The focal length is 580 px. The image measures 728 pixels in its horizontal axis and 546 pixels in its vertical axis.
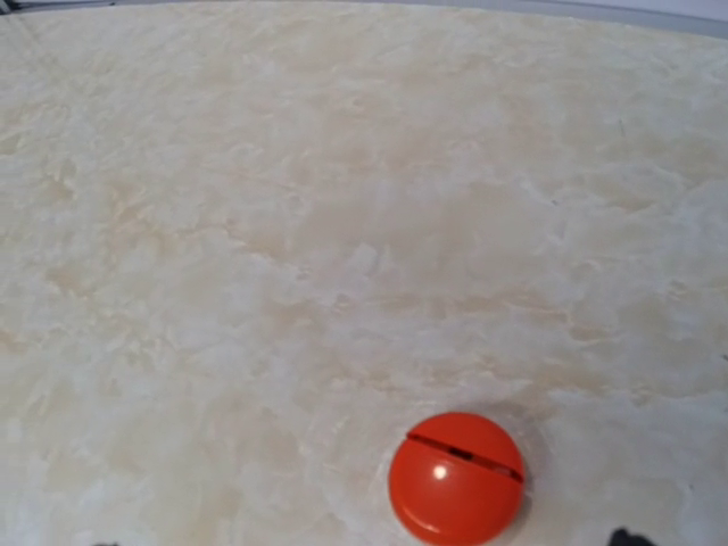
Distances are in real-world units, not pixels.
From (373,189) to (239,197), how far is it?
82mm

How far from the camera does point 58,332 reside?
320mm

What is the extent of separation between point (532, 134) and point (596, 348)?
0.12 m

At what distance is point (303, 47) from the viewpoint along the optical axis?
0.40 metres

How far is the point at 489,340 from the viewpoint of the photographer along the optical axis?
24.1 cm

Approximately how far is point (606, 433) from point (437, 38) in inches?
10.43

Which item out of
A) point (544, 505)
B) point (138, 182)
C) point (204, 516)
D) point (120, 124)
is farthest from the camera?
point (120, 124)

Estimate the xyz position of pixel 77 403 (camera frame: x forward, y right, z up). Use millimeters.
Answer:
(288, -150, -69)

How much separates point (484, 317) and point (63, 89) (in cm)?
44.2

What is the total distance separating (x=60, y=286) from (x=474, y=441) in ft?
0.90

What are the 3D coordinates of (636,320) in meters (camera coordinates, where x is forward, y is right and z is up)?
(0.226, 0.115, -0.019)

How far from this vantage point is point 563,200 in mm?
267

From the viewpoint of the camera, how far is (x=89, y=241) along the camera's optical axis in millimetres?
354

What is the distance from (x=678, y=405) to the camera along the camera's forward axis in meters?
0.20

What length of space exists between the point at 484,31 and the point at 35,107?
40.0 cm

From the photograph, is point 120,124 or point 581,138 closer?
point 581,138

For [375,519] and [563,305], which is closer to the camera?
[375,519]

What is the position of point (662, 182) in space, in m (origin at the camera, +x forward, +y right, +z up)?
(0.256, 0.145, 0.043)

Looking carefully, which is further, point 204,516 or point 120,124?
point 120,124

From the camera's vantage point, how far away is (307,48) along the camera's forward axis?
39.2cm

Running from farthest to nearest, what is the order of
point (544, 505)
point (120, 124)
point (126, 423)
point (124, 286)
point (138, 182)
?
point (120, 124) → point (138, 182) → point (124, 286) → point (126, 423) → point (544, 505)

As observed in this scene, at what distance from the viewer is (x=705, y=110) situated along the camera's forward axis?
0.27 meters

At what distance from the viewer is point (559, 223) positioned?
0.26 metres
